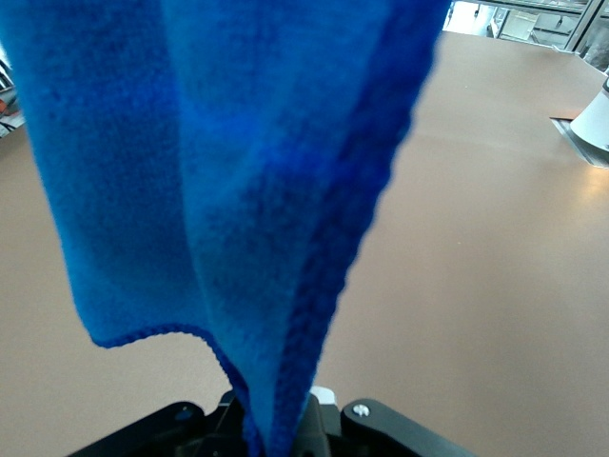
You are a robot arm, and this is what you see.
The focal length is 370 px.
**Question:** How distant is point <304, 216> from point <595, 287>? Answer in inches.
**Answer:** 20.0 in.

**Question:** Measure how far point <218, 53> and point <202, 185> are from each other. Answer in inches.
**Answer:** 1.1 in.

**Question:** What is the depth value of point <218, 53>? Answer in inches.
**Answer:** 2.8 in.

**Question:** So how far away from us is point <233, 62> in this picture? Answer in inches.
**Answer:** 2.8 in.

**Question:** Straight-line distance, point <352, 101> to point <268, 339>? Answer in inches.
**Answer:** 2.1 in.

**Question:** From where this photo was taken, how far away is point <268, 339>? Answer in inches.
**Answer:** 3.3 in.

